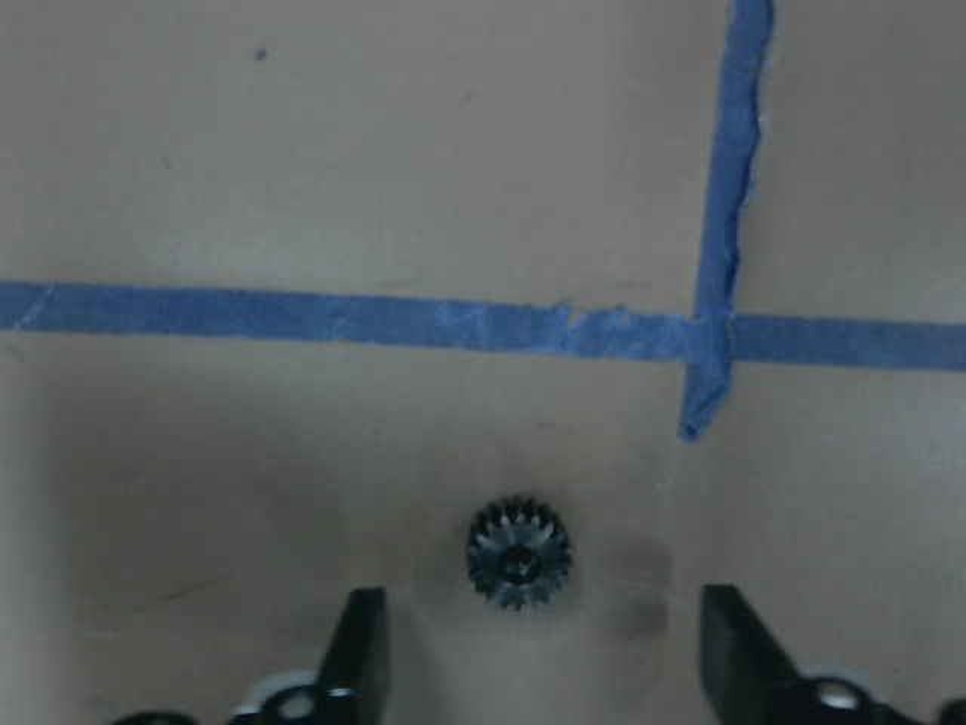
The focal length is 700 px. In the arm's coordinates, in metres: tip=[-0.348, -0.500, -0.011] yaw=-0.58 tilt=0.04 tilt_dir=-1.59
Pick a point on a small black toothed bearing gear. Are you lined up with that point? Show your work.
Small black toothed bearing gear: pixel (518, 550)
Going straight down, the gripper lands at: (541, 616)
Gap right in the picture ≈ -0.006 m
Gap up in the picture ≈ 0.020 m
Picture right, in the arm's axes = (cos(yaw), sin(yaw)) = (cos(-0.58), sin(-0.58)) = (0.836, -0.548)
Picture up, in the arm's axes = (-sin(yaw), cos(yaw)) = (0.548, 0.836)
Move = gap right * picture right + gap up * picture up = -0.006 * (0.836, -0.548) + 0.020 * (0.548, 0.836) = (0.006, 0.020) m
New position = tip + move = (-0.348, -0.500) + (0.006, 0.020) = (-0.342, -0.480) m
Length of the move = sqrt(0.006^2 + 0.020^2) = 0.021 m
Lined up (within 0.02 m)? 0.021 >= 0.02, so no
